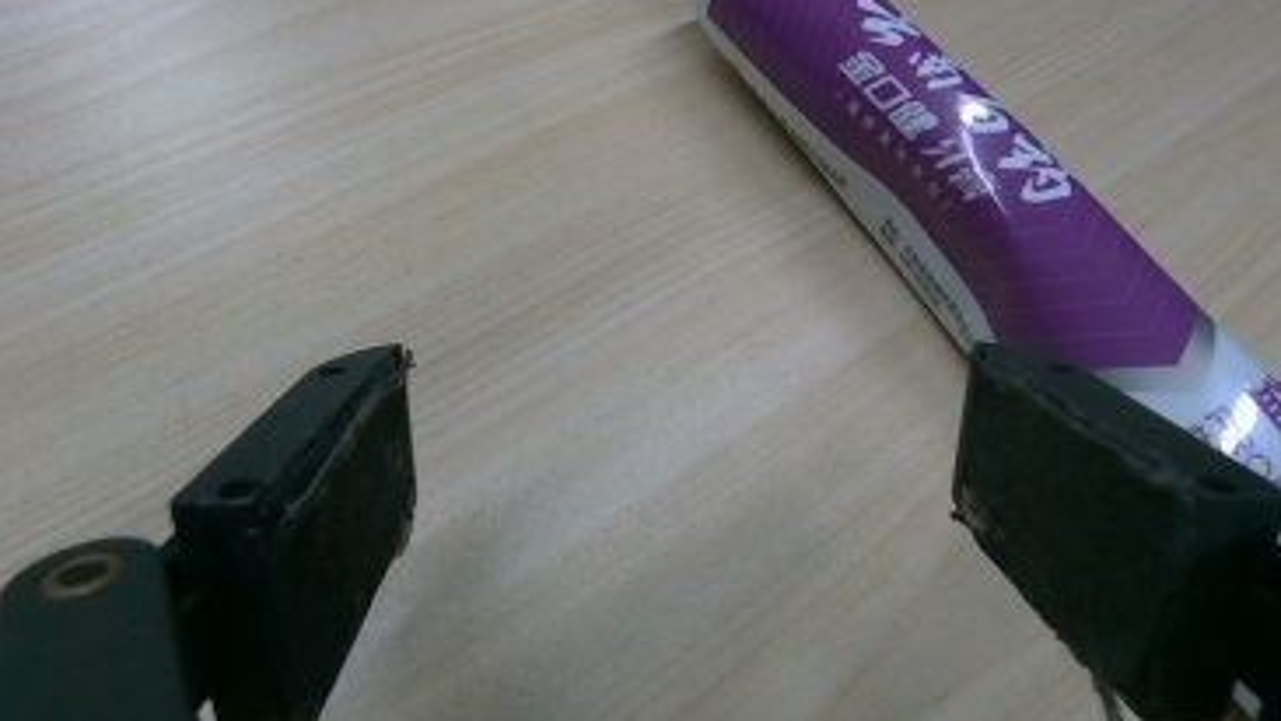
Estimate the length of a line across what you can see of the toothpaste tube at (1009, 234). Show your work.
Physical size ≈ 3.2 cm
Opposite edges: (936, 311), (1069, 172)
Apparent size = √((1069 - 936)² + (311 - 172)²) = 192 px
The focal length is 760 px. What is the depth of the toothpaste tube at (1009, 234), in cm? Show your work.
Distance = focal length × physical size / apparent size = 760 × 3.2 / 192 = 12.7 cm
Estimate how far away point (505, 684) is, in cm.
10.5
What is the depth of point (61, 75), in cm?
16.4
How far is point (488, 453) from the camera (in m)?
0.124
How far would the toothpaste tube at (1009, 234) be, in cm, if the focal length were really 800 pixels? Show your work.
Distance = focal length × physical size / apparent size = 800 × 3.2 / 192 = 13.3 cm
